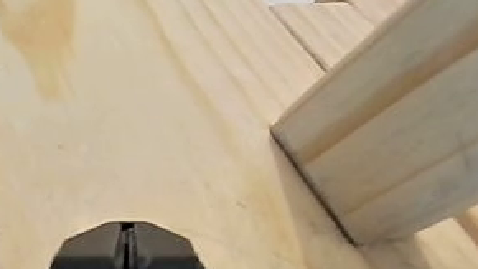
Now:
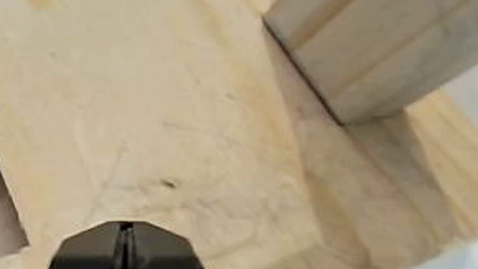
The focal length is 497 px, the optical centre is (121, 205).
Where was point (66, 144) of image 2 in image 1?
out of view
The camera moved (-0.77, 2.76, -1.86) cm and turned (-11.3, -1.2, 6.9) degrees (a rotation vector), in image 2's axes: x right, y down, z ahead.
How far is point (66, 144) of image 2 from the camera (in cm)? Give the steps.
Match in image 1: out of view, so can't triangulate
Depth by eye ≈ 11.8 cm
